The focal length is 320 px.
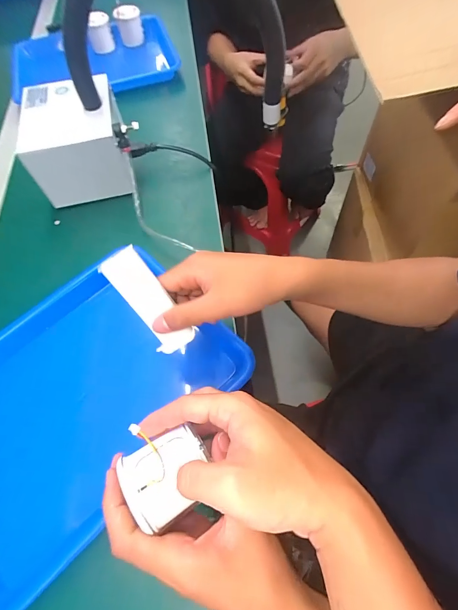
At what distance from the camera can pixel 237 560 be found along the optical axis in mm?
210

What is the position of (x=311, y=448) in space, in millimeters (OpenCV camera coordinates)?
(52, 91, 199)

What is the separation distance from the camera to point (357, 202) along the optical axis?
86.2 centimetres

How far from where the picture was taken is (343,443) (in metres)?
0.449

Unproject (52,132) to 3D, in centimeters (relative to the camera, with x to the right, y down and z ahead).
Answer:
(-26.4, -25.8, 47.2)

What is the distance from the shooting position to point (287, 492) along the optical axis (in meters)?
0.171

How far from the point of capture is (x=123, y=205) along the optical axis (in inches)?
20.53

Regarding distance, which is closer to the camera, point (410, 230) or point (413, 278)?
point (413, 278)

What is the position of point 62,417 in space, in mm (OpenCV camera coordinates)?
(-218, 147, 415)

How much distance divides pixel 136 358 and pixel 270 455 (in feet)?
1.086

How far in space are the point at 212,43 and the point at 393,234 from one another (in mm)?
657

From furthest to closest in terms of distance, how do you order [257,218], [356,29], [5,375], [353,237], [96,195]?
[257,218] > [353,237] > [356,29] > [96,195] > [5,375]

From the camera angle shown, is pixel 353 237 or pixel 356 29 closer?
pixel 356 29

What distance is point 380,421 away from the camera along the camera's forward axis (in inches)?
16.51

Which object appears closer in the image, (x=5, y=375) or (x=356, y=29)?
(x=5, y=375)

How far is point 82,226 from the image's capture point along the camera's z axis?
51.5 cm

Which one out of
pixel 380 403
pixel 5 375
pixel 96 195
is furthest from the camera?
pixel 96 195

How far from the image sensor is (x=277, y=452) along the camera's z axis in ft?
0.604

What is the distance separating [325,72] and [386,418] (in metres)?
0.733

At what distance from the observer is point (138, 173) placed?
52.2cm

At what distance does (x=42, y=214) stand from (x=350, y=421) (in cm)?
56.1

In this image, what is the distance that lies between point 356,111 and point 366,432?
1145mm

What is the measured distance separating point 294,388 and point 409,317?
734 mm
